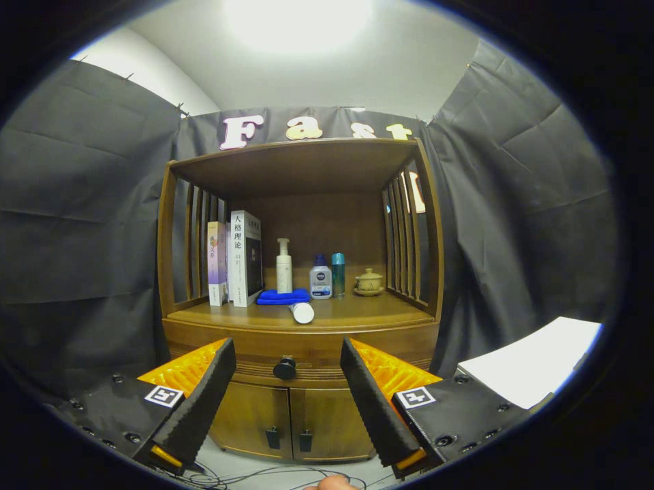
Estimate how far from the lens the surface at (114, 254) is. Give it in centimeters.
Approx. 64.1 centimetres
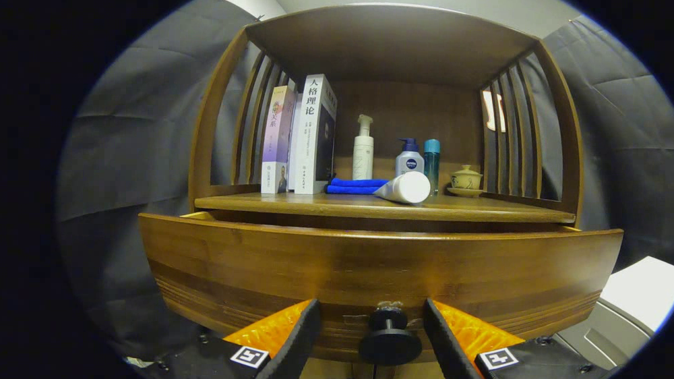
Estimate how far from the lens the countertop at (320, 206) is. Give it in centimeters.
Approx. 24.2 centimetres
